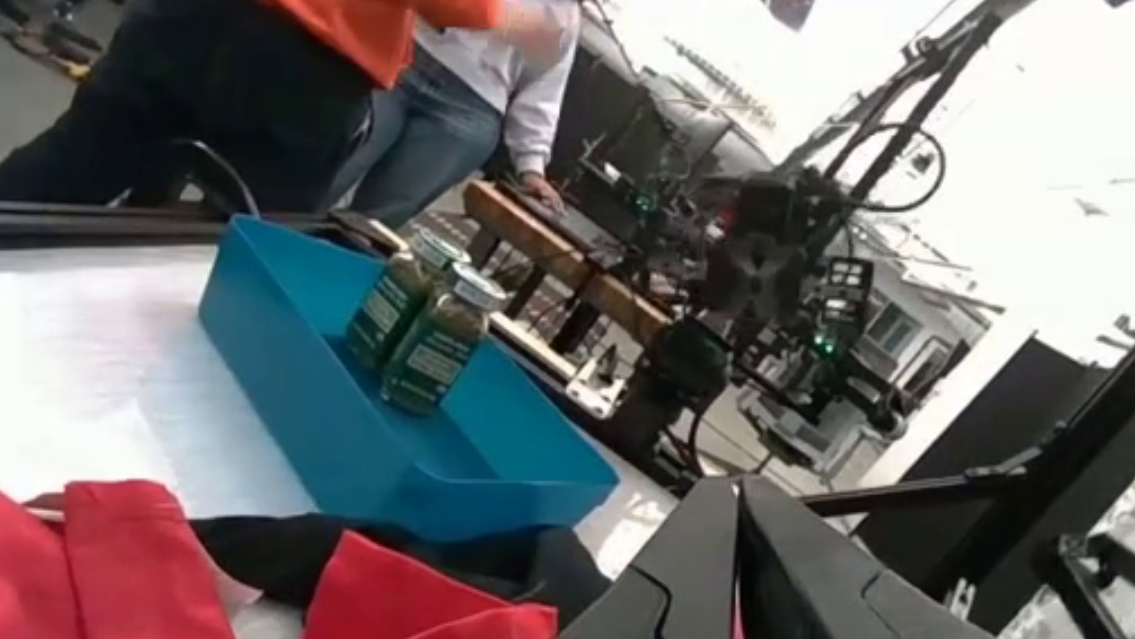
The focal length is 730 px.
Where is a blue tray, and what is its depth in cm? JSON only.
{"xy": [355, 448], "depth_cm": 37.0}
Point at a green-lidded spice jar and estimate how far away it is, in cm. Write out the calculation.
Pixel: (445, 335)
Edge pixels: (398, 406), (484, 276)
Apparent span = sqrt((484 - 398)^2 + (406 - 276)^2) = 156 px
Actual span: about 11.4 cm
Depth = focal length * actual span / apparent span = 730 * 11.4 / 156 = 53.3 cm
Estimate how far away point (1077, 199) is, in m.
3.831
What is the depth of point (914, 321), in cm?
420.5
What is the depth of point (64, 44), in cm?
295.9
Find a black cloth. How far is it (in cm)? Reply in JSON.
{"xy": [289, 563], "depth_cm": 31.3}
